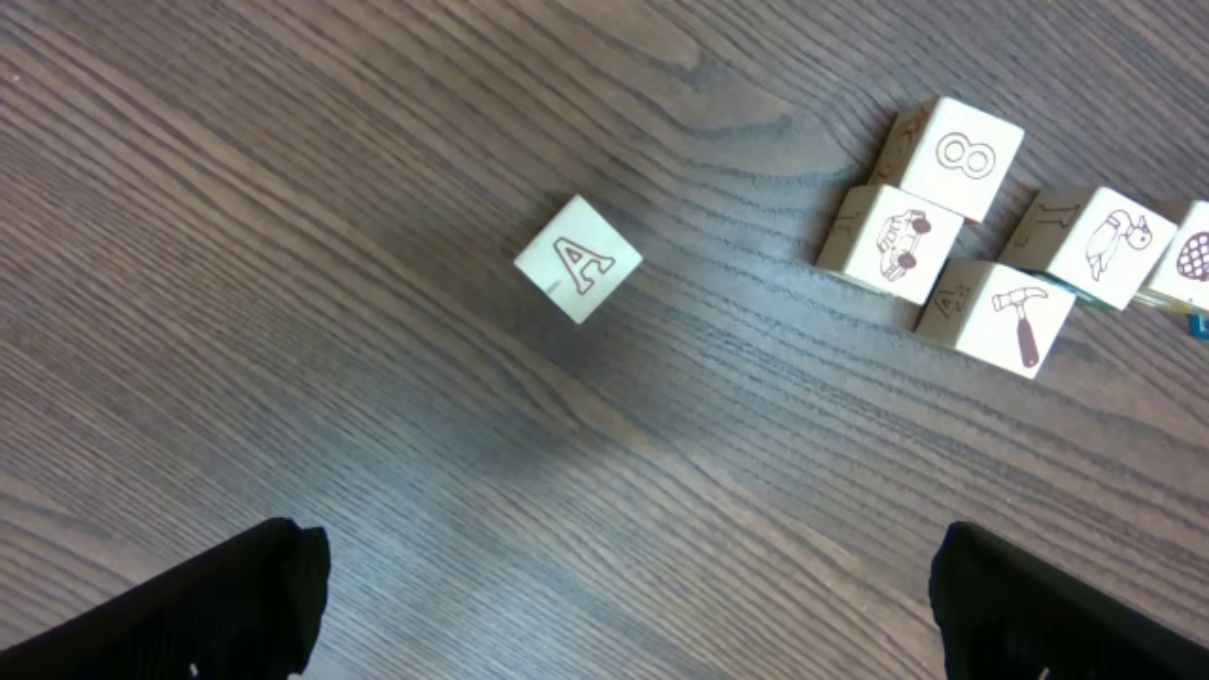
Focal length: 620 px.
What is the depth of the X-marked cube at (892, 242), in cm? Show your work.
Actual size ~ 3.6 cm
Edges: (837, 219), (941, 263)
Size in pixels = sqrt((941 - 837)**2 + (263 - 219)**2) = 113 px
Distance = focal length * actual size / size in pixels = 620 * 3.6 / 113 = 19.8 cm
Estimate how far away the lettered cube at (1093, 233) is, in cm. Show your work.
Actual size ~ 3.1 cm
Edges: (1069, 282), (1114, 191)
Size in pixels = sqrt((1114 - 1069)**2 + (282 - 191)**2) = 102 px
Distance = focal length * actual size / size in pixels = 620 * 3.1 / 102 = 18.8 cm
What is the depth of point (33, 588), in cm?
25.0
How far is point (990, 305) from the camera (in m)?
0.198
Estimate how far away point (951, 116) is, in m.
0.187
